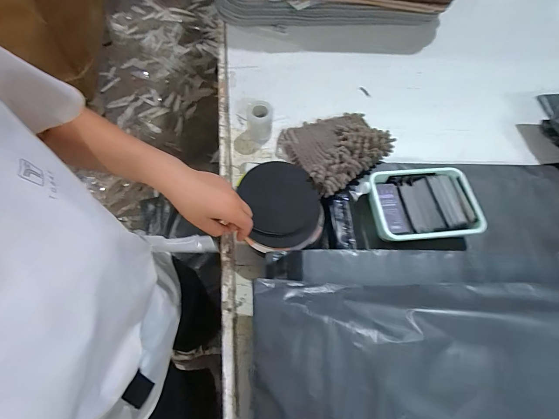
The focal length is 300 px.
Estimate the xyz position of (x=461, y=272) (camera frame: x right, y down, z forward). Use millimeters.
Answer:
(265, 92, 431)

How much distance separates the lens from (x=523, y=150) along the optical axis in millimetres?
649

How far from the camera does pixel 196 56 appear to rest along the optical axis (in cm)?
173.0

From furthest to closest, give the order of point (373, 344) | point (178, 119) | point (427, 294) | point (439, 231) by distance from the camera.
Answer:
1. point (178, 119)
2. point (439, 231)
3. point (427, 294)
4. point (373, 344)

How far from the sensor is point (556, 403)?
32.1cm

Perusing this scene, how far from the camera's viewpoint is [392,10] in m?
0.739

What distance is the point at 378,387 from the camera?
329 mm

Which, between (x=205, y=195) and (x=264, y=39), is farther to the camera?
(x=264, y=39)

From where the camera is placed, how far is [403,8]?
2.403 ft

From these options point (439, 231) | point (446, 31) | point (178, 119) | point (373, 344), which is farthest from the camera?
point (178, 119)

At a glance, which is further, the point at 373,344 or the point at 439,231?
the point at 439,231

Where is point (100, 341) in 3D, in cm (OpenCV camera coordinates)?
(-16.3, 12.0, 26.8)

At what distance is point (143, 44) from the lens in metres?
1.792

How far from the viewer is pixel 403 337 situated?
1.171 feet

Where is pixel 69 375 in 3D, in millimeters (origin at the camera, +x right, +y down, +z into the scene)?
(-167, 132, 234)

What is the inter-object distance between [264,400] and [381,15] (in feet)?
2.854

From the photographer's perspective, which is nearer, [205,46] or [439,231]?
[439,231]

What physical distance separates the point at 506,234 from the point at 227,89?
2.016 ft

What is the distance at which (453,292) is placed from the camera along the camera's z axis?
0.402 m

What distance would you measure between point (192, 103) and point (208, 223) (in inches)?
57.79

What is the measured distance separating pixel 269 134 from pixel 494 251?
0.439 metres

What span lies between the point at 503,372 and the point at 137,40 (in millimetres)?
2209

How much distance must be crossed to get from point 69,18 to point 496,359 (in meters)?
2.109
